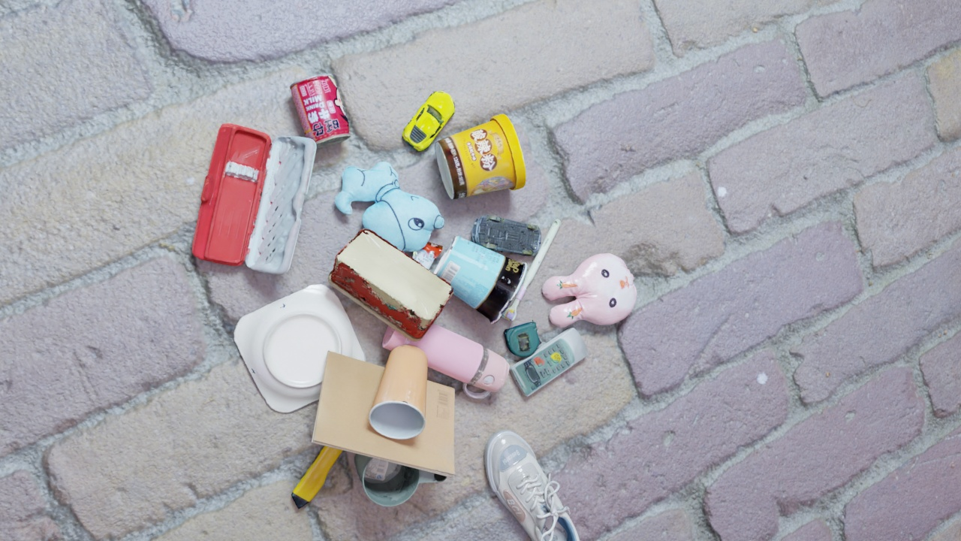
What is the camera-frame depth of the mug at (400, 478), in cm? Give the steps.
Edges: (354, 457), (444, 480)
Actual size across the line of sight ≈ 14.0 cm
Size in pixels = √((444 - 354)² + (480 - 457)²) = 93 px
Focal length ≈ 690 px
Distance = focal length · actual size / size in pixels = 690 · 14.0 / 93 = 103.9 cm
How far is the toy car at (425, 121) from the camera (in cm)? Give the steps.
Edges: (449, 94), (410, 145)
Actual size across the line of sight ≈ 10.1 cm
Size in pixels = √((449 - 410)² + (145 - 94)²) = 64 px
Distance = focal length · actual size / size in pixels = 690 · 10.1 / 64 = 108.9 cm
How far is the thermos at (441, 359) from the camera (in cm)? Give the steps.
Edges: (388, 327), (506, 379)
Actual size across the line of sight ≈ 20.1 cm
Size in pixels = √((506 - 388)² + (379 - 327)²) = 129 px
Distance = focal length · actual size / size in pixels = 690 · 20.1 / 129 = 107.5 cm
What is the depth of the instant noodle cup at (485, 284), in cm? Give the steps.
Edges: (442, 252), (511, 301)
Actual size across the line of sight ≈ 13.2 cm
Size in pixels = √((511 - 442)² + (301 - 252)²) = 85 px
Distance = focal length · actual size / size in pixels = 690 · 13.2 / 85 = 107.2 cm
